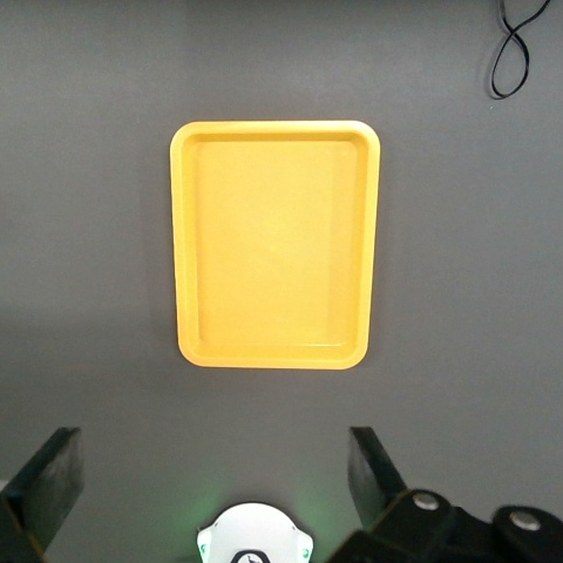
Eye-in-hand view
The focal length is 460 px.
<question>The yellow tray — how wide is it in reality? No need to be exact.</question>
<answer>26 cm</answer>
